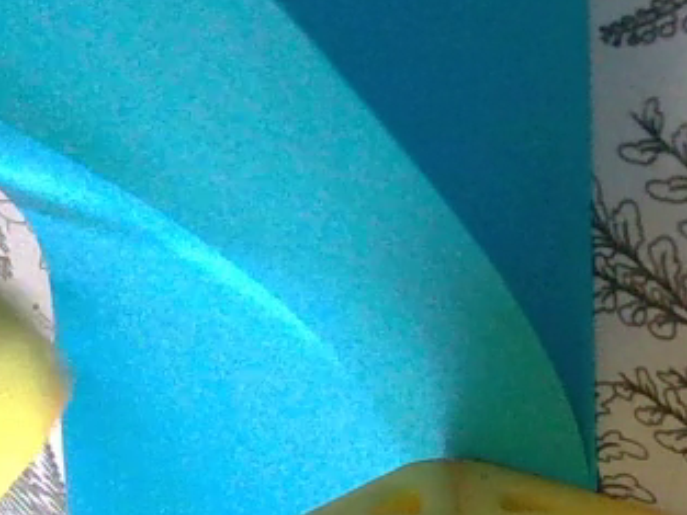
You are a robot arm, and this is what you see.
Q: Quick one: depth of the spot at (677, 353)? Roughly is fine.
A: 65 mm.
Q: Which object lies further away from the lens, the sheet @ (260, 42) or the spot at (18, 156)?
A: The spot at (18, 156).
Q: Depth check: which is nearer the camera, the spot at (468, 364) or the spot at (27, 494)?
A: The spot at (468, 364).
